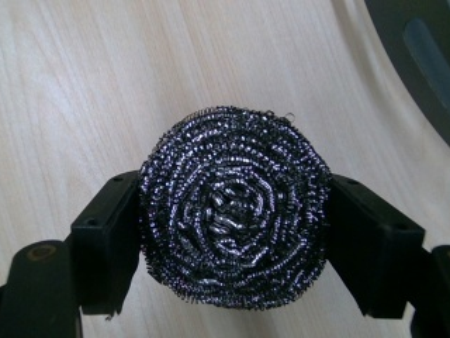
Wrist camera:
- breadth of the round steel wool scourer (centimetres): 4.5
